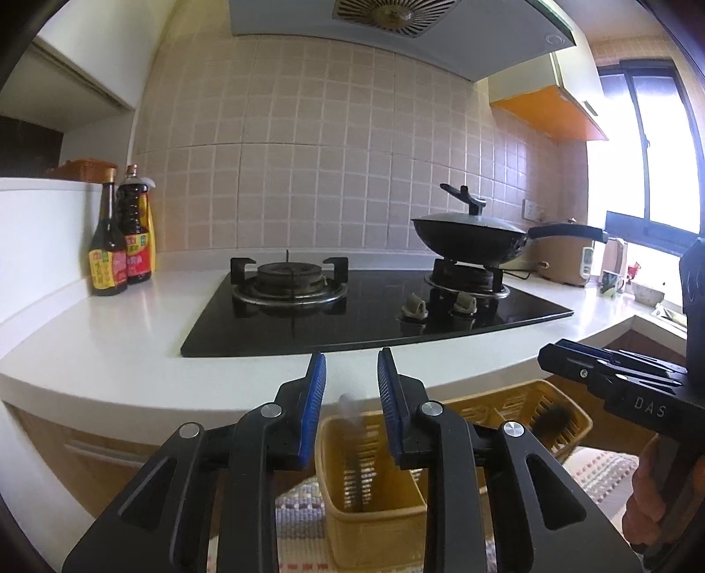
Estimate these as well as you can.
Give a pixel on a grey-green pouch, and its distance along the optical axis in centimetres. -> grey-green pouch not visible
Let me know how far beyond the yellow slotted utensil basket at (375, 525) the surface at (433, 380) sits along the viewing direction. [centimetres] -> about 16.0 cm
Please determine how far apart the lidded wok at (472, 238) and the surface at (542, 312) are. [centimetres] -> about 22.0 cm
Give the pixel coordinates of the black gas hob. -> (375, 318)
